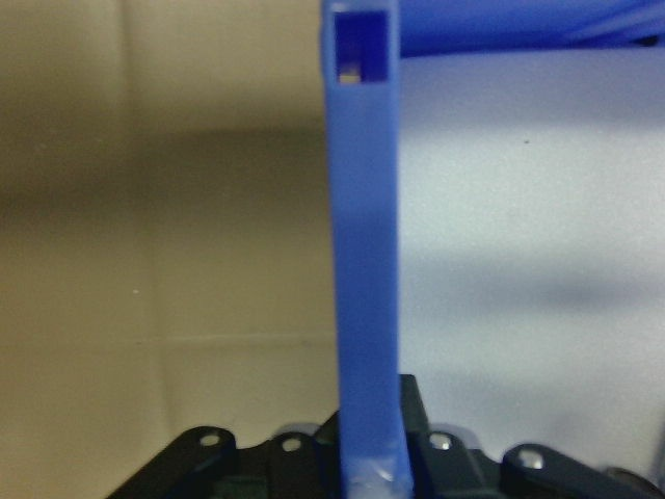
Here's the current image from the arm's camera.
Seen from the camera, the spot at (26, 400) lies at a depth of 346 mm.
Seen from the camera, the spot at (304, 460) lies at a depth of 107 mm.
Seen from the camera, the spot at (90, 267) lies at a depth of 322 mm.
Seen from the camera, the spot at (218, 325) lies at a depth of 339 mm.
